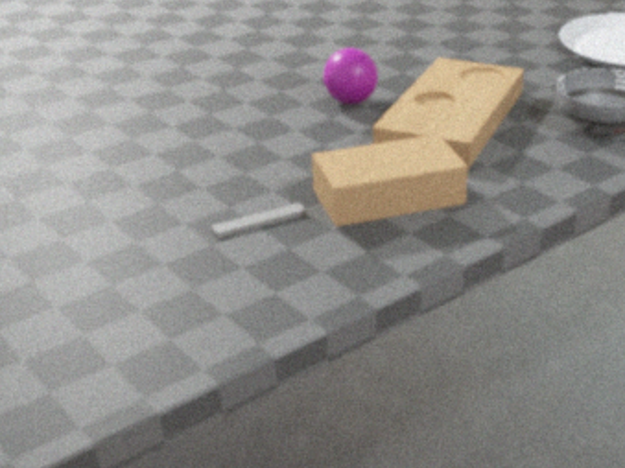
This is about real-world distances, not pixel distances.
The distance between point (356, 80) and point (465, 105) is 4.6 in.
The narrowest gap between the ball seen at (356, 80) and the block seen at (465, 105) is 1.5 in.
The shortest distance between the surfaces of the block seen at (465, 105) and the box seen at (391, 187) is 0.6 in.
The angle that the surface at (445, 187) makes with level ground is 90°.
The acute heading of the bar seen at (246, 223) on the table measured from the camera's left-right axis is 25°.
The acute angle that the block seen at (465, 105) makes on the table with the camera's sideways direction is 65°.
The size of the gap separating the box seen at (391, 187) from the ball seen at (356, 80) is 5.8 in.
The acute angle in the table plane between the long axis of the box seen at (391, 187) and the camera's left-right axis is 15°.
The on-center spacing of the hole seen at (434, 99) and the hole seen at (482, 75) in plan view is 3.1 in.
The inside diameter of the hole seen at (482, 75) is 1.9 in.
